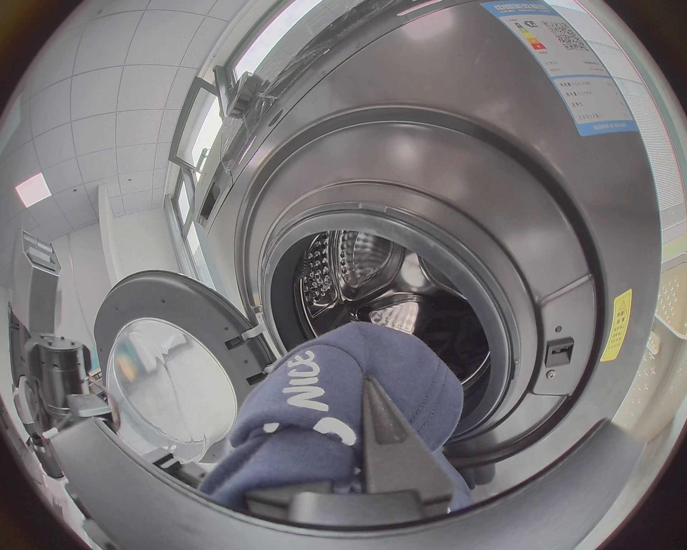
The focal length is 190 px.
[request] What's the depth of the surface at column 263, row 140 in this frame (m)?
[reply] 0.155 m.
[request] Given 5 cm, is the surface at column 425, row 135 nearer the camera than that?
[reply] No.
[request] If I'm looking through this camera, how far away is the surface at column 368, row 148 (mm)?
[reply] 114 mm.
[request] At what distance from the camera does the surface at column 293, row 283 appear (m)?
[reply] 0.290 m.
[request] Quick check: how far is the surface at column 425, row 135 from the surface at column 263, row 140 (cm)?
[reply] 15.5 cm.
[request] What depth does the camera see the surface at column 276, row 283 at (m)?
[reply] 0.245 m.
